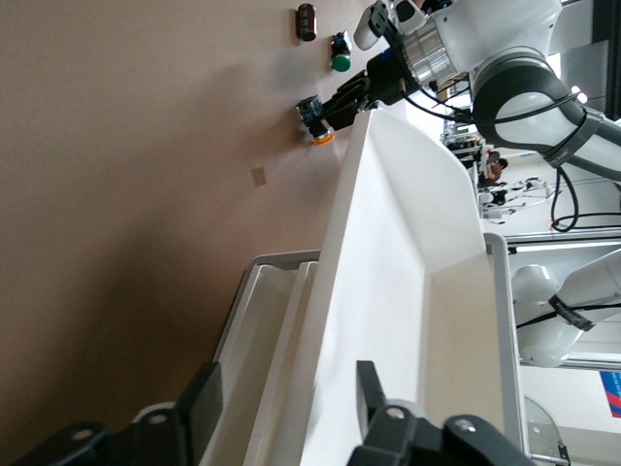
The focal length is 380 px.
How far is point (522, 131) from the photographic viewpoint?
0.449 meters

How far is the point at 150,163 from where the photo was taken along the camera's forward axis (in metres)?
0.355

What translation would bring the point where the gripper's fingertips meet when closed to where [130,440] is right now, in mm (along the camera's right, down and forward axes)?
(-44, -2, -54)

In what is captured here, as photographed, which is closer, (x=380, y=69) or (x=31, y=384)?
(x=31, y=384)

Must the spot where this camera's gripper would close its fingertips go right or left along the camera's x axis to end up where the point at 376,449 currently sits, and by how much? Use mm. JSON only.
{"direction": "right", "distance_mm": 26}

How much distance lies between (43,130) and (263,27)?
38.4 centimetres

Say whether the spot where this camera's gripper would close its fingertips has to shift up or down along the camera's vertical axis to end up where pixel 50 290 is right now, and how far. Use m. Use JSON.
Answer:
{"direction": "up", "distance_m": 0.024}

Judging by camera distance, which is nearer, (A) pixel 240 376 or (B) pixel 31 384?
(B) pixel 31 384

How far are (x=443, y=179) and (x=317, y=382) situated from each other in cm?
21.5

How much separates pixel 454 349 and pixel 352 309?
0.165 meters

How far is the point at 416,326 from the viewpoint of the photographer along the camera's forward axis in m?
0.330

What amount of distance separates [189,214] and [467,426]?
1.136ft

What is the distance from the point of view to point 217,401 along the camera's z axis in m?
0.156

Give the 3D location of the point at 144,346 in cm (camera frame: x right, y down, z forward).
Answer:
(-15.0, 9.6, 33.0)

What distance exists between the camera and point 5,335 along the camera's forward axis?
24.1 centimetres

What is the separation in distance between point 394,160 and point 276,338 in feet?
0.742

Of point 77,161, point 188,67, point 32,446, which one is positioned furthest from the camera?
point 188,67

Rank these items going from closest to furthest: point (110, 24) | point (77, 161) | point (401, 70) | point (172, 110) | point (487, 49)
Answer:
point (77, 161) → point (110, 24) → point (172, 110) → point (487, 49) → point (401, 70)

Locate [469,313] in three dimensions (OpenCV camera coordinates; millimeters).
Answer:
(145, 71, 349)

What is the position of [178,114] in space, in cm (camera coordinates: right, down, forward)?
(-14.1, -12.8, 39.1)

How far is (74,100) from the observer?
294mm

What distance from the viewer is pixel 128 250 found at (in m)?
0.326

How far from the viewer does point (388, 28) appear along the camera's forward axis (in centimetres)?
49.7

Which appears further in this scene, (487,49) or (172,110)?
(487,49)

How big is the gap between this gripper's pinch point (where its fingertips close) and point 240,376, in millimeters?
249

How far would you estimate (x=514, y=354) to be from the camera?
28.4 cm

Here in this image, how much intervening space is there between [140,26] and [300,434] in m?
0.385
